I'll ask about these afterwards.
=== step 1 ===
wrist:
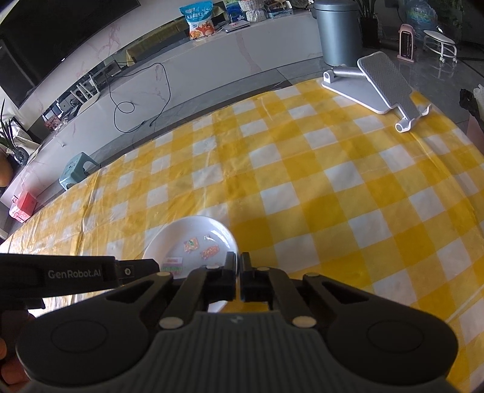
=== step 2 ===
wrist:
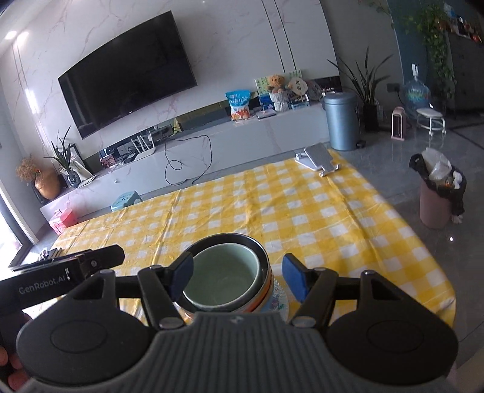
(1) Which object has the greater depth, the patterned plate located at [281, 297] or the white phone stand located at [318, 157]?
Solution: The white phone stand.
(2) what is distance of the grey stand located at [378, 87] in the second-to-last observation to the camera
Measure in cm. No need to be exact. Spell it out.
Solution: Nineteen centimetres.
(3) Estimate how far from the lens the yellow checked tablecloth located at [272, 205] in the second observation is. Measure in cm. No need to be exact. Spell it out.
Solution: Fifty-three centimetres.
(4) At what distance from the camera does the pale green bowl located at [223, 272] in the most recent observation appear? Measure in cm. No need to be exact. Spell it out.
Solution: Twenty-nine centimetres.
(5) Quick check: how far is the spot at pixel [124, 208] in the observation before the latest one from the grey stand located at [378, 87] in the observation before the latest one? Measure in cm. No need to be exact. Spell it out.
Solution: Thirty-three centimetres.
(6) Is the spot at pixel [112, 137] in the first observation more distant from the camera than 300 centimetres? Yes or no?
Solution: No.
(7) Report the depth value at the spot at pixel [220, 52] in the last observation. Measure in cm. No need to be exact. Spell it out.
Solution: One hundred fifty centimetres.
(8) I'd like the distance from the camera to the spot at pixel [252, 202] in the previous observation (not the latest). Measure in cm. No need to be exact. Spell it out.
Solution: Twenty-one centimetres.
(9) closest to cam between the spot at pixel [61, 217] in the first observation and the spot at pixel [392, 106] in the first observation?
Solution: The spot at pixel [392, 106] in the first observation.
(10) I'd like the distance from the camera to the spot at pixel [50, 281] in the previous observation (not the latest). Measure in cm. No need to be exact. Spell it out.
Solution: Eight centimetres.
